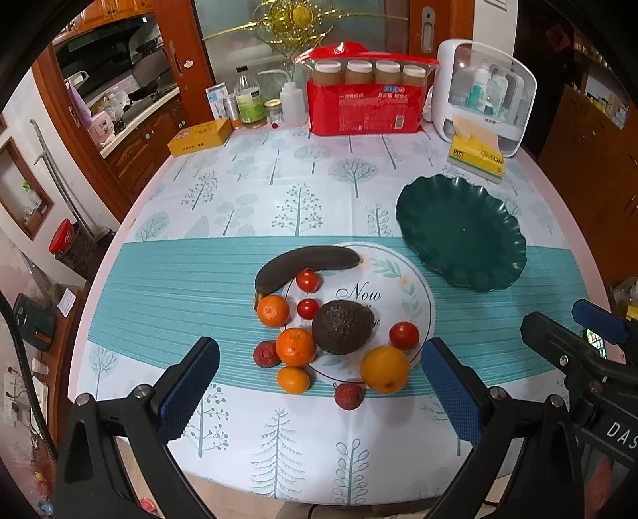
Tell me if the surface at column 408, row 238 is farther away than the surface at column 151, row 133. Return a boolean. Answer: false
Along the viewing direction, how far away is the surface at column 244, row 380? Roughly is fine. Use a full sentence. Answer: As far as I can tell, the surface at column 244, row 380 is 27 cm from the camera.
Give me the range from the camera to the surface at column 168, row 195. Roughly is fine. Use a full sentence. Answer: From the lens, the surface at column 168, row 195 is about 48 cm away.
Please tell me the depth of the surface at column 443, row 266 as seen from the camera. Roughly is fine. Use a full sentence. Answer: The distance from the camera to the surface at column 443, row 266 is 31 cm.
